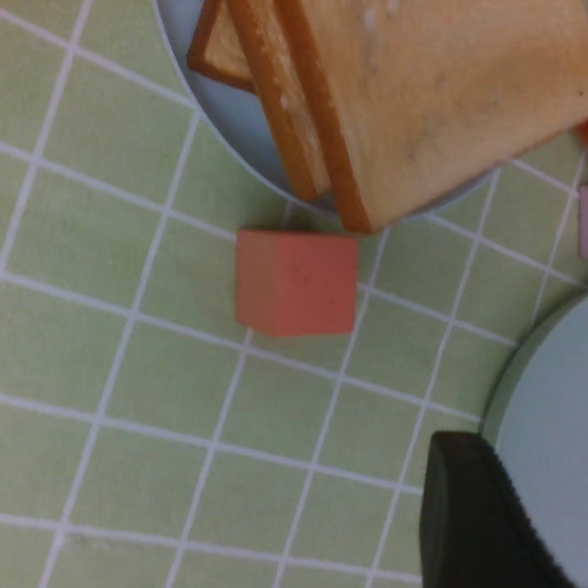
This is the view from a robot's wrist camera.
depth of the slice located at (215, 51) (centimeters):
25.1
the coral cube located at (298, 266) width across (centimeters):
4.5
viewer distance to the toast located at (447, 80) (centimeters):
23.6
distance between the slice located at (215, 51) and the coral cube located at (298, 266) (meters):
0.078
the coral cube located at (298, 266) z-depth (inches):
10.1
